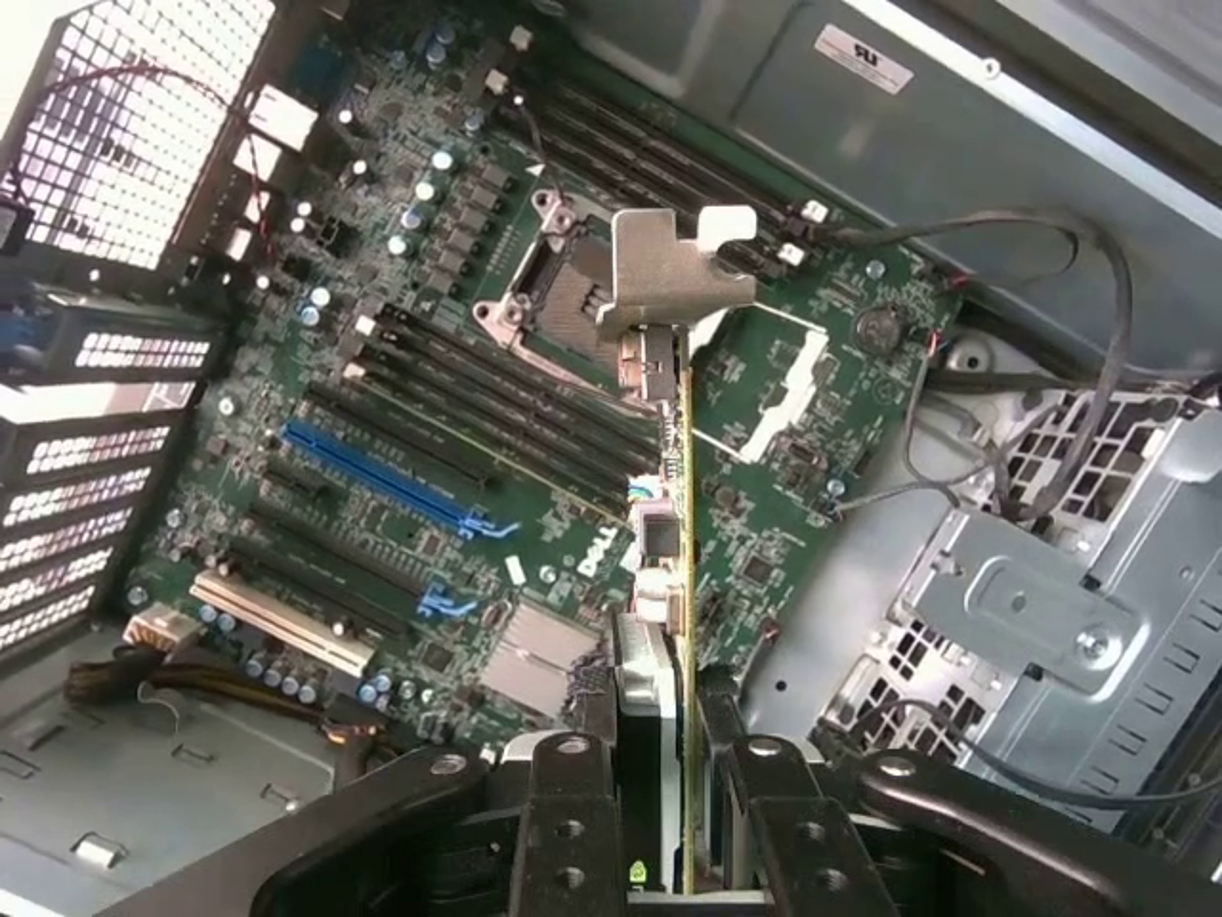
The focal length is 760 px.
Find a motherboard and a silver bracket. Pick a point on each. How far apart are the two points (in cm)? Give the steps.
Motherboard: pixel (396, 520), depth ≈ 34.9 cm
Silver bracket: pixel (990, 587), depth ≈ 27.8 cm
Difference in the image plane ≈ 24.1 cm
Depth difference = 34.9 - 27.8 = 7.1 cm
Total distance = √(difference in the image plane² + depth difference²) = √(24.1² + 7.1²) = 25.1 cm
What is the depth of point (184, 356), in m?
0.31
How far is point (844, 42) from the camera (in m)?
0.22
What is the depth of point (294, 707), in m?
0.35
